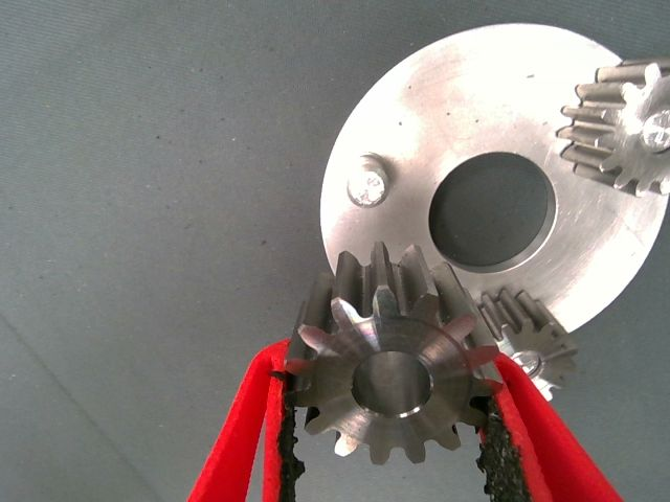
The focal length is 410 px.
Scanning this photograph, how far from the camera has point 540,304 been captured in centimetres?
17.7

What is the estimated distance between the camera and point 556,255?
178 mm

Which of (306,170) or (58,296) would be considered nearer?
(306,170)

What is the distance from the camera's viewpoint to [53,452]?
0.23 meters

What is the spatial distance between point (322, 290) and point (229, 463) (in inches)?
1.50

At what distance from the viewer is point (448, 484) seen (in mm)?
240

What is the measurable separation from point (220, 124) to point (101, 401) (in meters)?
0.16

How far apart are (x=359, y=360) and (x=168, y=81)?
0.14 m

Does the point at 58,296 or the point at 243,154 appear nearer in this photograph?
the point at 243,154

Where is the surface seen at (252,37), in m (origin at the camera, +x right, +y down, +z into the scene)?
(-0.034, -0.084, 0.154)

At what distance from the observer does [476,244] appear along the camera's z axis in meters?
0.18

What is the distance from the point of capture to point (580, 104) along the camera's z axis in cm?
15.4

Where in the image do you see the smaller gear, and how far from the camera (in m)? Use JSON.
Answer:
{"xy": [393, 366], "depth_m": 0.077}

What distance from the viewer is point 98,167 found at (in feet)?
0.57

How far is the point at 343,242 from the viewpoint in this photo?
0.581 feet

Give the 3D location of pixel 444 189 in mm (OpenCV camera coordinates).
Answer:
(43, -28, 172)

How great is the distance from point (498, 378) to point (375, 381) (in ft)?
0.08
